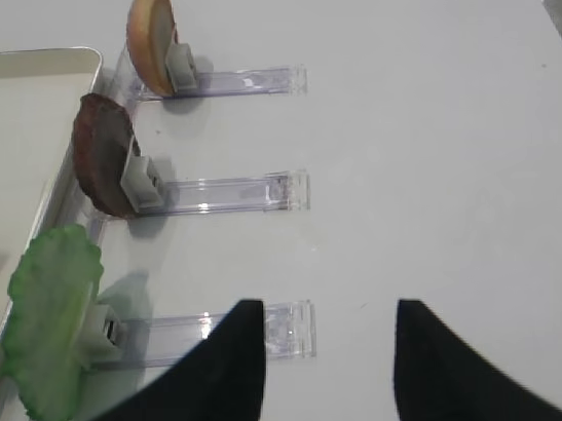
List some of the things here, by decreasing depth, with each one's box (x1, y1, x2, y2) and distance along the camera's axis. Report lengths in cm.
- clear plastic holder: [108, 47, 307, 114], 51.1 cm
- clear plastic holder: [139, 170, 309, 218], 42.0 cm
- toy burger bun: [72, 93, 136, 218], 35.5 cm
- clear plastic holder: [91, 301, 316, 371], 34.4 cm

